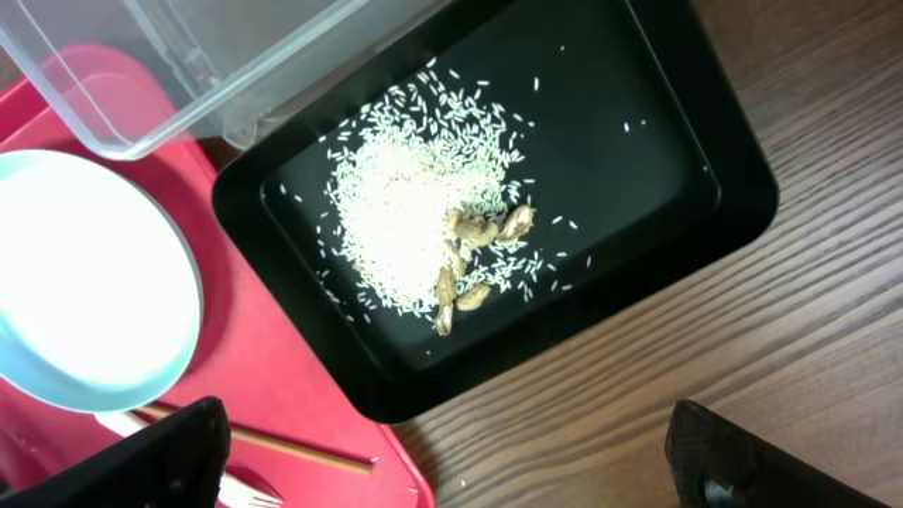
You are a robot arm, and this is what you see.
Input: How far should you strafe to line up with the red tray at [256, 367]? I need it in inches.
Output: left 5.5
Input: Tell me how to nudge the arm so it's aiming right at the wooden stick. I need it in inches.
Output: left 4.4, down 8.3
Input: How far forward must the end effector still travel before its fingertips draw even with the wooden stick? I need it in inches. Leave out the unit.
Output: 7.1
Input: Estimate how much forward motion is left before the fingertips draw level with the red tray. I need it in inches. Leave out the unit.
Output: 7.6
